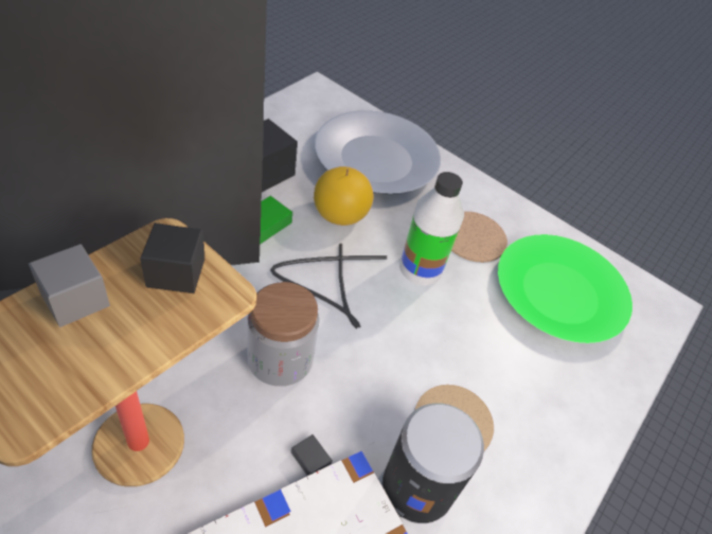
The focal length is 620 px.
What depth does the camera see the can at pixel (432, 462) at? Answer in a sentence.
The camera is 52.0 centimeters from the can at pixel (432, 462).
I need to know: is the coaster at pixel (479, 238) over 200 centimeters from the camera?
no
Which is the more distant of the spot at (141, 352) and the spot at (371, 472)? Answer in a sentence.
That would be the spot at (371, 472).
Work out how much farther the spot at (419, 182) lies from the camera than the jar at pixel (282, 334) does. Tell me briefly.
29.7 centimeters farther.
I want the one farther from the camera, the spot at (33, 290) or the spot at (587, 220). Tell me briefly.
The spot at (587, 220), I'd say.
Which has the lower depth value, the spot at (225, 243) or the spot at (433, 255)? Answer in a sentence.
I'd say the spot at (225, 243).
Distance between the can at pixel (432, 462) and the jar at pixel (282, 334) please
Tell me briefly.
Approximately 18.5 centimeters.
Can you estimate how far the coaster at pixel (479, 238) is from the spot at (141, 352)? Tell me briefly.
approx 53.5 centimeters
